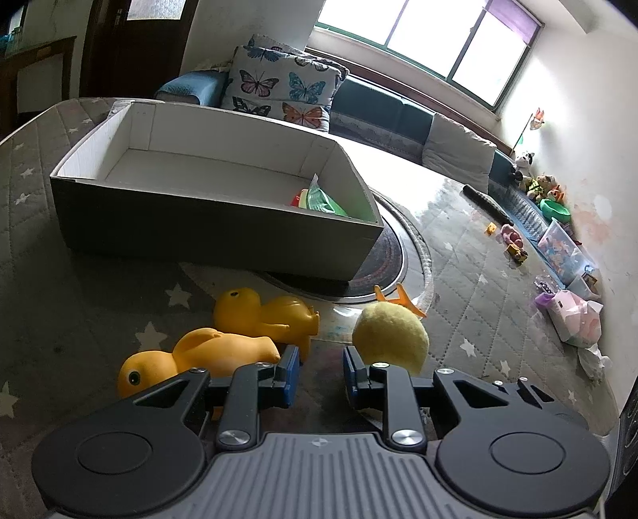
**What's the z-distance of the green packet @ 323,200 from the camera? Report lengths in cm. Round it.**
about 25 cm

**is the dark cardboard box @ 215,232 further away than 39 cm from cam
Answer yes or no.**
no

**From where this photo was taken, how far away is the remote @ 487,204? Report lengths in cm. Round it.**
about 66 cm

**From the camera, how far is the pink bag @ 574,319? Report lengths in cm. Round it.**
about 36 cm

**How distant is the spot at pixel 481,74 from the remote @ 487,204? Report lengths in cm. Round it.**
about 259 cm

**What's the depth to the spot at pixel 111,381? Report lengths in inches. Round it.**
about 6 in

